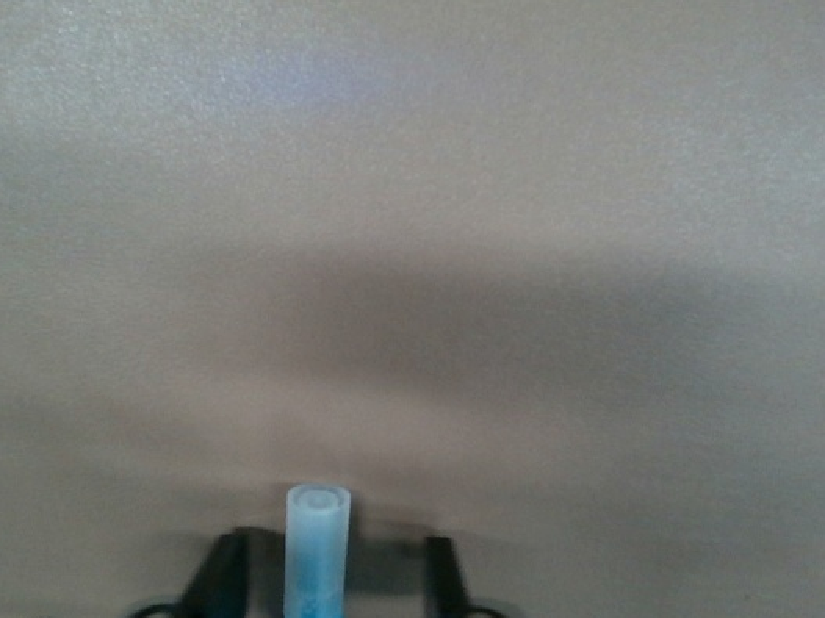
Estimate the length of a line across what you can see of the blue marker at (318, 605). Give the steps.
Physical size ≈ 1.5 cm
Edges: (284, 604), (344, 606)
Apparent size = √((344 - 284)² + (606 - 604)²) = 60 px
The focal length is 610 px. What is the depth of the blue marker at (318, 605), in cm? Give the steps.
Depth = focal length · physical size / apparent size = 610 · 1.5 / 60 = 15.2 cm
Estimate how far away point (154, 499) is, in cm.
15.5
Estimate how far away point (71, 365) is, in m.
0.146
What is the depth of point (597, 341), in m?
0.146
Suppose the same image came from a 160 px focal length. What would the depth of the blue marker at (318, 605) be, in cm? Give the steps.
Depth = focal length · physical size / apparent size = 160 · 1.5 / 60 = 4.0 cm
